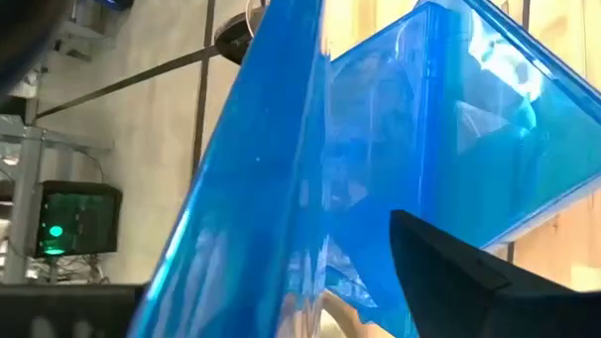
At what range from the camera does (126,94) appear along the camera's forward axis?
256.8 centimetres

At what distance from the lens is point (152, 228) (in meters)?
2.12

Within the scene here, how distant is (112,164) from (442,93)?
2.91 metres

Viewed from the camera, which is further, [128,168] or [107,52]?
[107,52]

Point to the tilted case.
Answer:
[262, 187]

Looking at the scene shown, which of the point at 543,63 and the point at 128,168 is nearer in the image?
the point at 543,63

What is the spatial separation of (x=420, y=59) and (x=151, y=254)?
7.506 ft

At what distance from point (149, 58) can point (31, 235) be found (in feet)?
4.73

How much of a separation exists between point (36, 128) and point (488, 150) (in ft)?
9.76

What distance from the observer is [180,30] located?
2137 mm

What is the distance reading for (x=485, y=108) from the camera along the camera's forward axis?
0.13 m

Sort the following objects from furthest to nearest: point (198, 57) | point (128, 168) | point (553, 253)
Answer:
point (128, 168) > point (198, 57) > point (553, 253)

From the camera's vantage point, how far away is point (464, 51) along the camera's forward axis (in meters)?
0.14

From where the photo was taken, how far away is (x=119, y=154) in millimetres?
2534

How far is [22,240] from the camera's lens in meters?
2.15

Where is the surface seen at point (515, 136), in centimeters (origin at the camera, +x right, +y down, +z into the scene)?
(8.1, -1.2, 12.0)

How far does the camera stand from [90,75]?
3.02 meters

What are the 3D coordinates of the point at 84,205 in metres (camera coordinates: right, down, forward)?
(-1.542, 0.262, 2.290)
